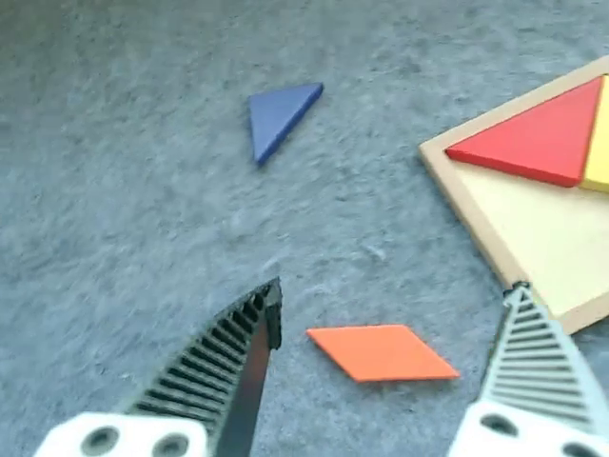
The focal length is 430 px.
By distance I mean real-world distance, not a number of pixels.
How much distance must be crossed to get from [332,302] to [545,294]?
0.343 ft

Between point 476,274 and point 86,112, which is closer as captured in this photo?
point 476,274

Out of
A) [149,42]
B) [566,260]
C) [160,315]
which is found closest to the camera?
[566,260]

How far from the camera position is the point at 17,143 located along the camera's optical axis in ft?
0.973

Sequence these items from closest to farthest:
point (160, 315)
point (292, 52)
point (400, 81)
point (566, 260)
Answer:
point (566, 260)
point (160, 315)
point (400, 81)
point (292, 52)

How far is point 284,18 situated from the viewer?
30.1 cm

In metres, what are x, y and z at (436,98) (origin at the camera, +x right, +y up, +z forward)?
(0.080, 0.079, 0.261)

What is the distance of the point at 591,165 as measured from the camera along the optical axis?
22.3 cm

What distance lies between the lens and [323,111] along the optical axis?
26.9 cm

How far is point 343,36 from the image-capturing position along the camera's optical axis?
11.33 inches

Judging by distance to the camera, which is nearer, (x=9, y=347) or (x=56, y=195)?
(x=9, y=347)

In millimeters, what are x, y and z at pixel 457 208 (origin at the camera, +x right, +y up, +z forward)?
(82, 10, 229)

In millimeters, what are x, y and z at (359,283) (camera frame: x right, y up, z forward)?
(30, -29, 229)

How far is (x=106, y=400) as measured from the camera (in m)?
0.226

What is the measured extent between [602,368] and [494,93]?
0.519 feet

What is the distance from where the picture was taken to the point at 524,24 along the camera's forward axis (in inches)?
10.64

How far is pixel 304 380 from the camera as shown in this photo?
8.48 inches

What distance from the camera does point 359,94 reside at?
0.886 ft

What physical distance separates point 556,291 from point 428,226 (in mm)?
68

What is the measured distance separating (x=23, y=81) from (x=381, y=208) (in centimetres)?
27.8

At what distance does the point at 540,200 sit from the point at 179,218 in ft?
0.664

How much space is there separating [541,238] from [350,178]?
0.105 m

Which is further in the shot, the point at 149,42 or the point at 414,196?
the point at 149,42
